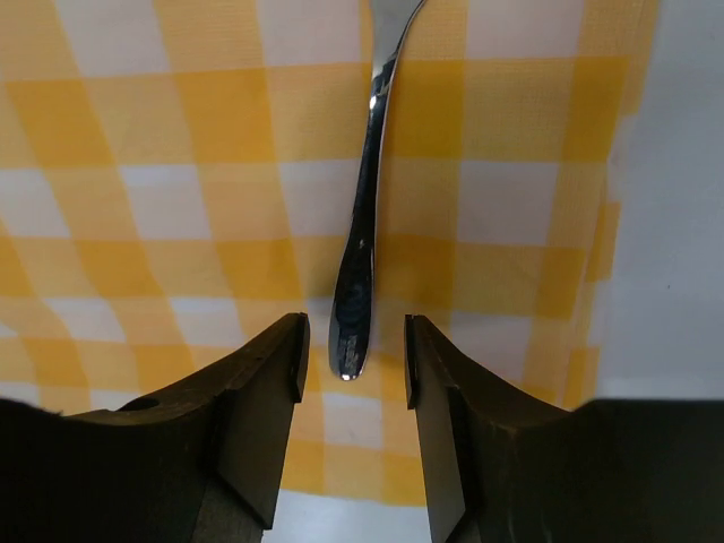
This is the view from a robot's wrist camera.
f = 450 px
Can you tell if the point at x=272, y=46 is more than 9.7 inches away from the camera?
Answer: no
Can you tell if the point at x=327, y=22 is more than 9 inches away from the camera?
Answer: no
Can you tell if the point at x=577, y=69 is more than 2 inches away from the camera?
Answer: yes
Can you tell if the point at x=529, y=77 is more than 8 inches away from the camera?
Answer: no
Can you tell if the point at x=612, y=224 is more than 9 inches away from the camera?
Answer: no
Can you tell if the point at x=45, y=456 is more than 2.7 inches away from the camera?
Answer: no
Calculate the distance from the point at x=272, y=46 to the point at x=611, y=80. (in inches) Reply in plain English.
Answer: They're about 3.3 inches apart.
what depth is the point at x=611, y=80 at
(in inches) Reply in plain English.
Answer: The camera is 4.1 inches from the point at x=611, y=80.
